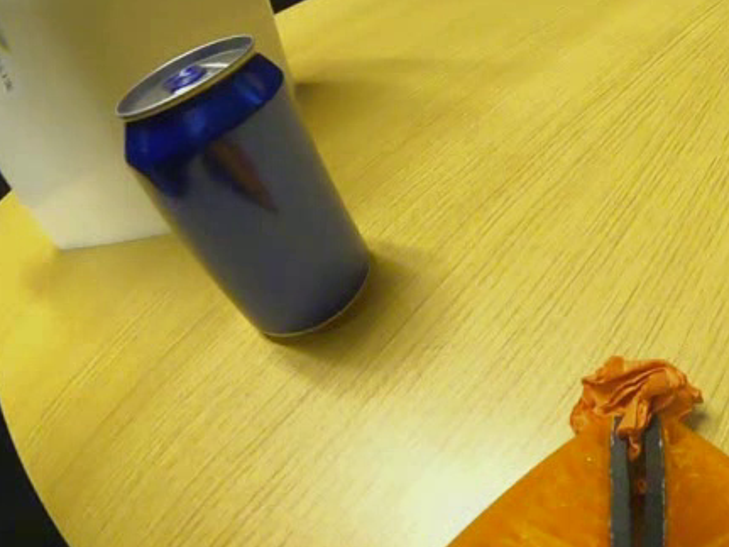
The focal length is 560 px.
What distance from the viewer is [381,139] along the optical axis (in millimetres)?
300

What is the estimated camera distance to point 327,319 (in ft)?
0.677

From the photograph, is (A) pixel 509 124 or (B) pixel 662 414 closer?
(B) pixel 662 414

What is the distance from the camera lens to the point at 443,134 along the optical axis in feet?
0.926

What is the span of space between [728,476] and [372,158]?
240 mm

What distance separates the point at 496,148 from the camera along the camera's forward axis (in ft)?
0.842

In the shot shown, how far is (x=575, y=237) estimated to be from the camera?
0.197 m

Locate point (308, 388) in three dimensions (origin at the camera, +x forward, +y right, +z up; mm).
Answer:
(195, -22, -45)

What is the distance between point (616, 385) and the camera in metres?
0.130

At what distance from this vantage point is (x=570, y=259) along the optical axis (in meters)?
0.189

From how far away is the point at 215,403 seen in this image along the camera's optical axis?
0.208 meters

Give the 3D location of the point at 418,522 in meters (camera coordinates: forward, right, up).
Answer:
(0.144, 0.008, -0.078)

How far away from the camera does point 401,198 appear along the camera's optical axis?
253 millimetres

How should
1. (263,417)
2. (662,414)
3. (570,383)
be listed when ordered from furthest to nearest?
(263,417) → (570,383) → (662,414)

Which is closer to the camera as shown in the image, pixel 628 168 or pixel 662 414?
pixel 662 414

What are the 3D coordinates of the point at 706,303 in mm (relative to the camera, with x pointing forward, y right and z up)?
(153, 108, -12)

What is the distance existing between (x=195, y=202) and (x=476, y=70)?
0.799 ft

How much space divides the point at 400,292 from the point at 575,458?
0.358 ft

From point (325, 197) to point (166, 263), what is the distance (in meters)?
0.146

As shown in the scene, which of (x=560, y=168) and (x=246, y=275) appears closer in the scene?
(x=246, y=275)

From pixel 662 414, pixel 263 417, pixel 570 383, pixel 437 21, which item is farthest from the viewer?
pixel 437 21

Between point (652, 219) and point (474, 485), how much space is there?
0.426 ft

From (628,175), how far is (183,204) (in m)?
0.175
